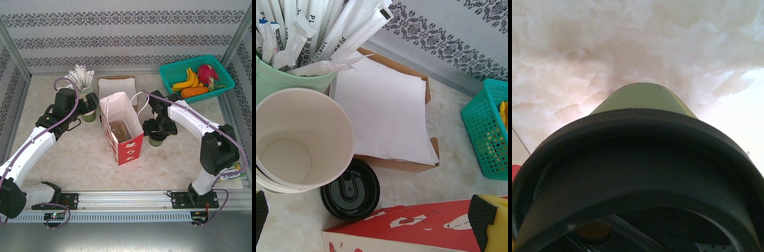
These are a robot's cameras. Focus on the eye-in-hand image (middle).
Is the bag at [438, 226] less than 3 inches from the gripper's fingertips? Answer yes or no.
no
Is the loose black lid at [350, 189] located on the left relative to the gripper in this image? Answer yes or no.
yes
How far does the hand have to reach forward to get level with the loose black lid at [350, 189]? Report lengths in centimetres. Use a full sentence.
Counting only the direction the gripper points, the loose black lid at [350, 189] is ahead of the jaw tips by 17.3 centimetres.
